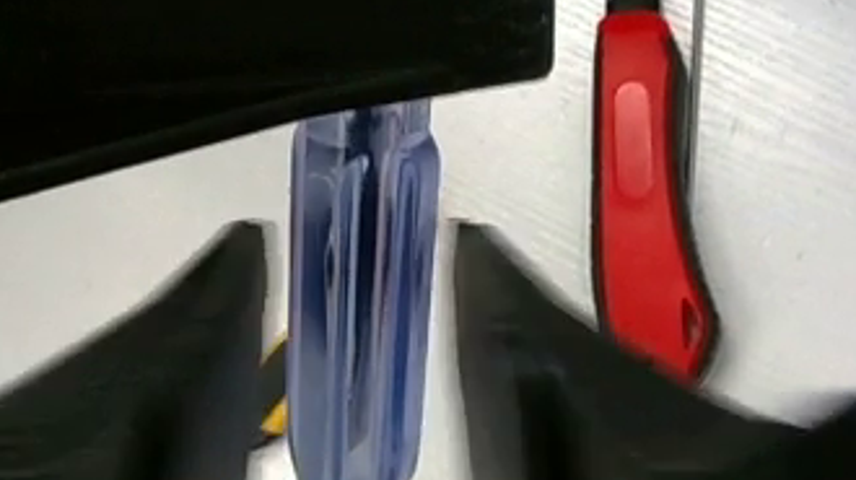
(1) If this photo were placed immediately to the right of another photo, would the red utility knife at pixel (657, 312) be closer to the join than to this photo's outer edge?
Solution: no
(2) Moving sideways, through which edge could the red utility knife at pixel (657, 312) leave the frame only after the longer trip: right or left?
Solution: left
